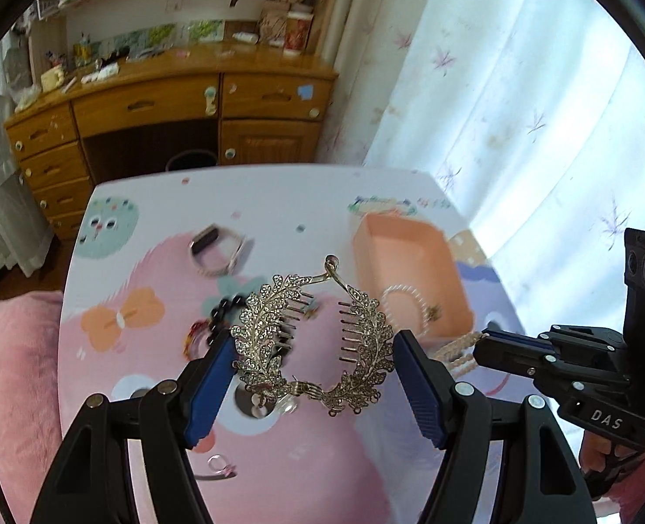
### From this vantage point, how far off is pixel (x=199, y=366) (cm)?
Approximately 8.4 cm.

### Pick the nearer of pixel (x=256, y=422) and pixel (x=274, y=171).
Pixel (x=256, y=422).

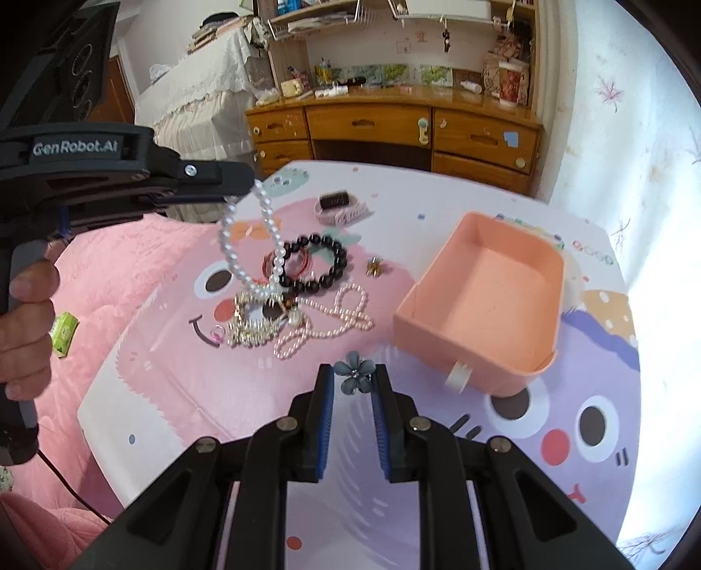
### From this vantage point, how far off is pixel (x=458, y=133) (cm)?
Approximately 66.7 cm.

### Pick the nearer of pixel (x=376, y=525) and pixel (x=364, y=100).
Pixel (x=376, y=525).

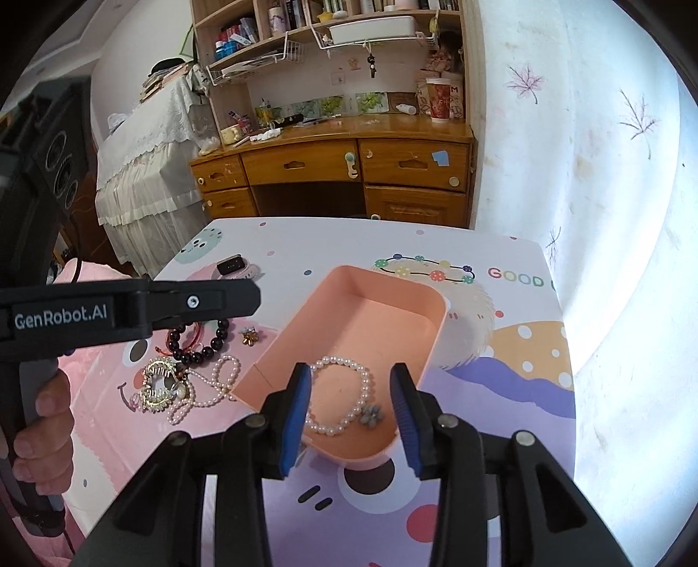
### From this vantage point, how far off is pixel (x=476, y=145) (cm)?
Approximately 60.1 cm.

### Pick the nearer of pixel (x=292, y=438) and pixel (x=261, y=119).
Pixel (x=292, y=438).

